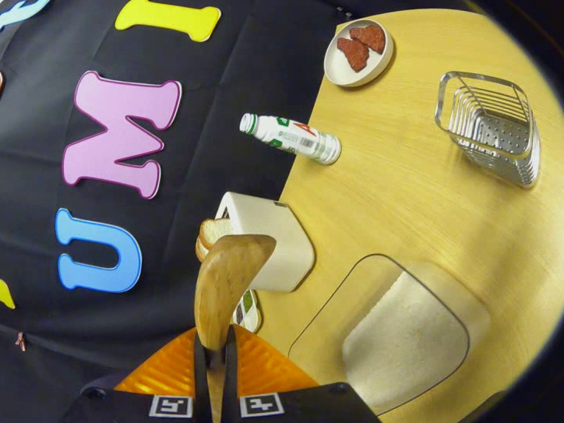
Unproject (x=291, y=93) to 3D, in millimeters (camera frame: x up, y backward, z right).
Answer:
(377, -643, 49)

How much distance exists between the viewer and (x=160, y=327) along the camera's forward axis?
28.31 inches

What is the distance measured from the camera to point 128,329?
66.7 centimetres

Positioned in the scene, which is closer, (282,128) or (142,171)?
(282,128)

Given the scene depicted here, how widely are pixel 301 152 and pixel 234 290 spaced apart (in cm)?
36.8

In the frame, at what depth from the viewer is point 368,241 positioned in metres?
0.367

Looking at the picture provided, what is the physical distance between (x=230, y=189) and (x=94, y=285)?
573 mm

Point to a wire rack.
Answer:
[489,127]

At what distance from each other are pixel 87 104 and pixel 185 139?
305 mm

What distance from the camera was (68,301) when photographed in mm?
565

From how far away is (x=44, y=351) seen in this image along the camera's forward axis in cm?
49.4

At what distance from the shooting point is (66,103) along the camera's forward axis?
42.6cm

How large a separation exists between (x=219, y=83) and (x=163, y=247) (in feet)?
1.845

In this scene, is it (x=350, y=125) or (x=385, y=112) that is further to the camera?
(x=350, y=125)

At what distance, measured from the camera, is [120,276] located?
2.119 ft

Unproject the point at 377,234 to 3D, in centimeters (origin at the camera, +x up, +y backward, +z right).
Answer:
(-3.7, -35.5, 14.5)

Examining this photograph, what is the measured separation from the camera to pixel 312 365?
37.6 cm

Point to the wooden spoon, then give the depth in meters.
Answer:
(224, 286), 0.104 meters
